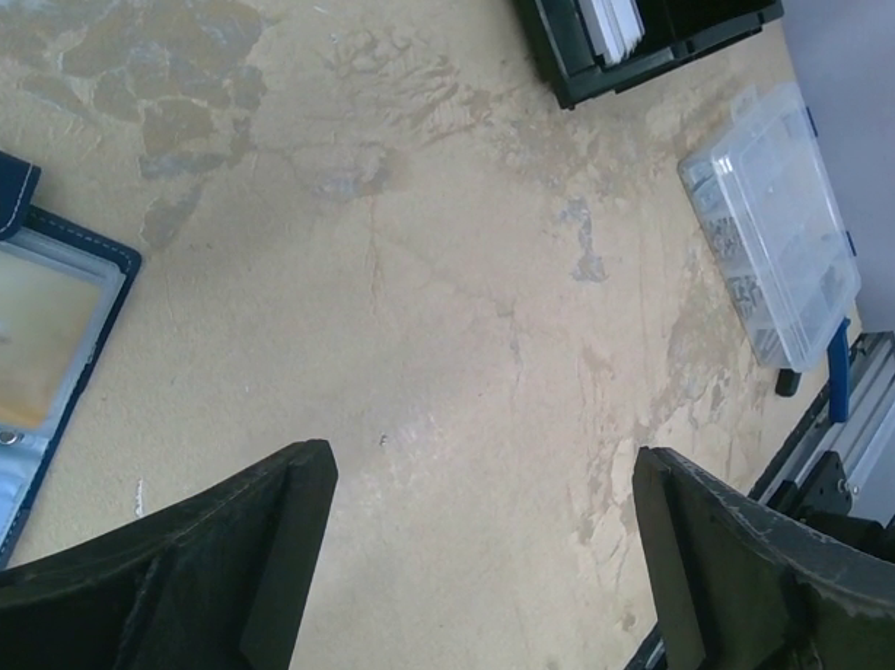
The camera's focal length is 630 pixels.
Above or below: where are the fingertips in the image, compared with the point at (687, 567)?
above
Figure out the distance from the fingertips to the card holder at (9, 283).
17.8 centimeters
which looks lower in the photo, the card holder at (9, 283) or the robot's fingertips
the robot's fingertips
